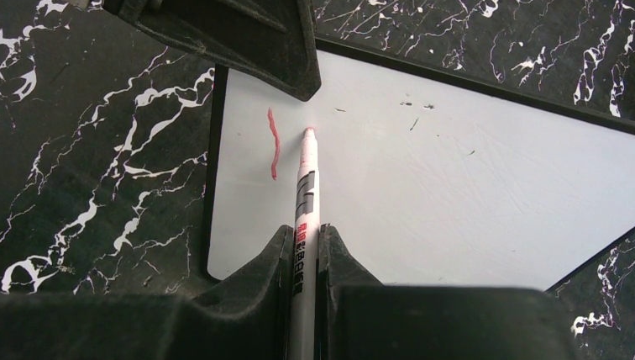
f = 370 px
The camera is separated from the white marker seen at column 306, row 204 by 14.9 centimeters.
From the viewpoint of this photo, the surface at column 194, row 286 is 30.5 centimeters away.
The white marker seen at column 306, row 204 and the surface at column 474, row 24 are 37.8 centimeters apart.
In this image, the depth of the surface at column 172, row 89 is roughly 32.6 centimeters.
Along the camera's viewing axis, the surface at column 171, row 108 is 32.3 centimeters out.
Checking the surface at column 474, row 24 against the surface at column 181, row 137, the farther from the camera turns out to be the surface at column 474, row 24.
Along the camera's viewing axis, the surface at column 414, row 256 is 27.4 centimeters out.
